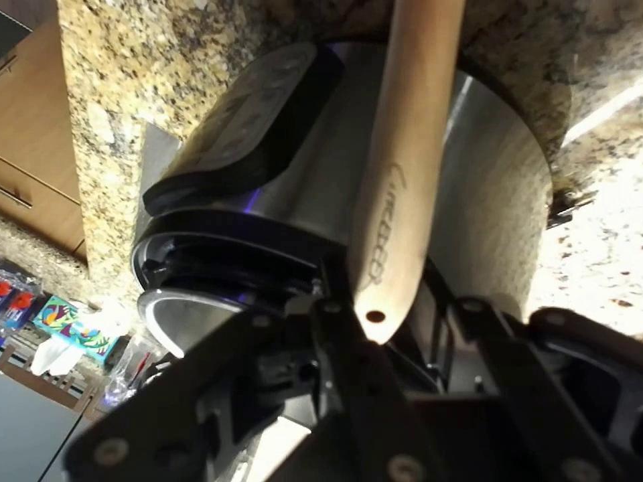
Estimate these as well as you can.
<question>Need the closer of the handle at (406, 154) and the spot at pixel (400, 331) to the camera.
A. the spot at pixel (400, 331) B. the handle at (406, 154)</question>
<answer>B.</answer>
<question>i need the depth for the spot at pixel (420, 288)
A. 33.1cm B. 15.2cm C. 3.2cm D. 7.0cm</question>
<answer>B.</answer>
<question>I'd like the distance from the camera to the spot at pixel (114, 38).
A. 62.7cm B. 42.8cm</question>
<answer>B.</answer>
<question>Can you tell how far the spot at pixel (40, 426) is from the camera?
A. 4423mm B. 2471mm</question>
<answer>A.</answer>
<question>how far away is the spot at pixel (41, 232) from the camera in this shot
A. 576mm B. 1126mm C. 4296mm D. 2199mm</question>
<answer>B.</answer>
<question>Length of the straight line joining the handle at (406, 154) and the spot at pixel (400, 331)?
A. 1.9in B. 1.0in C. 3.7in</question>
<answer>C.</answer>
